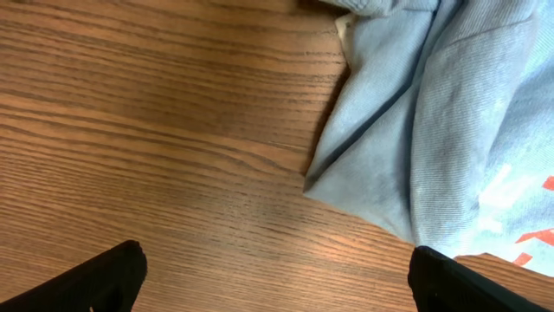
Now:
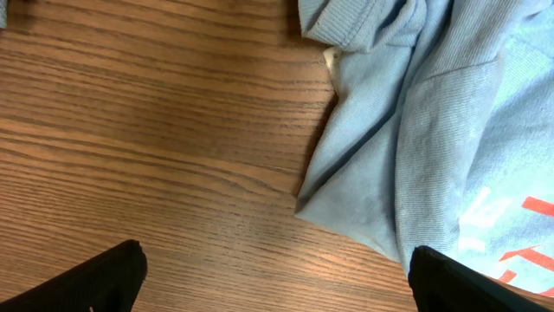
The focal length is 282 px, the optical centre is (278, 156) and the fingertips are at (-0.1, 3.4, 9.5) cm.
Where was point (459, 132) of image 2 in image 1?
[484, 101]
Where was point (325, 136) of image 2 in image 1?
[336, 110]
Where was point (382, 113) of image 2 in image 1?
[398, 85]
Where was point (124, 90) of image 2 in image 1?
[125, 63]
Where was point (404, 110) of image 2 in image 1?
[423, 80]
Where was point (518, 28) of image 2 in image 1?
out of view
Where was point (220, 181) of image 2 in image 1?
[226, 159]
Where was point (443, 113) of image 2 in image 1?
[467, 81]
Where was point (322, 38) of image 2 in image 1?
[335, 0]
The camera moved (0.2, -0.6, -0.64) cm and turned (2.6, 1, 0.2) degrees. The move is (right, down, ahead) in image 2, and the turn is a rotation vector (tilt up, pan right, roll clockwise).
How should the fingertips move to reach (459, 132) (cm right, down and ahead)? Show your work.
In image 1: (484, 101)
Lens distortion: small
With the camera's turn undone = (484, 101) rotated by (-2.6, -1, -0.2) degrees = (475, 114)
Parallax in y = 114 - 132 = -18 px
Pixels from centre = 114 - 156 = -42 px
Depth = (focal length · move down - pixels from centre · move ahead) / parallax = (282 · (-0.6) - (-42) · (-0.64)) / (-18) = (-169.2 - 26.88) / (-18) = -196.08 / (-18) = 10.9 cm
Right of the camera = (x - centre x) · depth / focal length = (459 - 278) · 10.9 / 282 = 7.0 cm
Down from the camera = (y - centre y) · depth / focal length = (132 - 156) · 10.9 / 282 = -0.9 cm
Offset = (right, down, depth) - fingertips = (7.0, -0.9, 10.9) - (-0.1, 3.4, 9.5) = (7.1, -4.3, 1.4) cm
Would the fingertips close on that exact spot? no
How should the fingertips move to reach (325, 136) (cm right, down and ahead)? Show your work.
In image 1: (336, 110)
Lens distortion: small
With the camera's turn undone = (336, 110) rotated by (-2.6, -1, -0.2) degrees = (330, 123)
Parallax in y = 123 - 136 = -13 px
Pixels from centre = 123 - 156 = -33 px
Depth = (focal length · move down - pixels from centre · move ahead) / parallax = (282 · (-0.6) - (-33) · (-0.64)) / (-13) = (-169.2 - 21.12) / (-13) = -190.32 / (-13) = 14.6 cm
Right of the camera = (x - centre x) · depth / focal length = (325 - 278) · 14.6 / 282 = 2.4 cm
Down from the camera = (y - centre y) · depth / focal length = (136 - 156) · 14.6 / 282 = -1.0 cm
Offset = (right, down, depth) - fingertips = (2.4, -1.0, 14.6) - (-0.1, 3.4, 9.5) = (2.5, -4.4, 5.1) cm
Would the fingertips close on that exact spot? no
